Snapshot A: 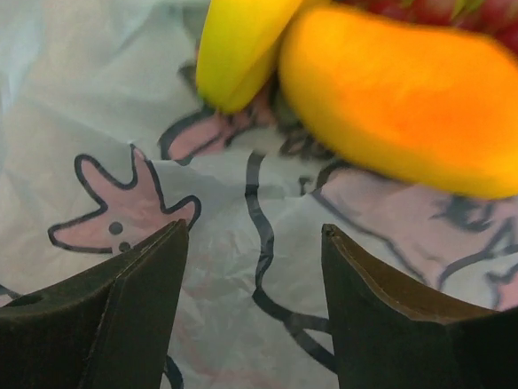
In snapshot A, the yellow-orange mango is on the right.
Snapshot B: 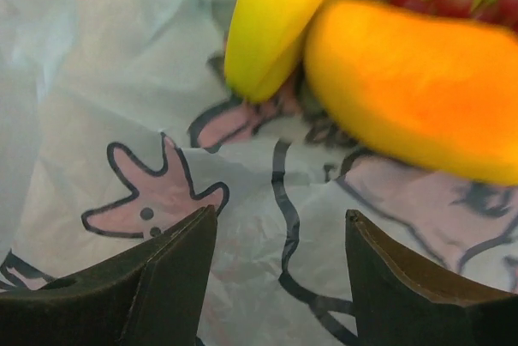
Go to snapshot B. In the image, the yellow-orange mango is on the right.
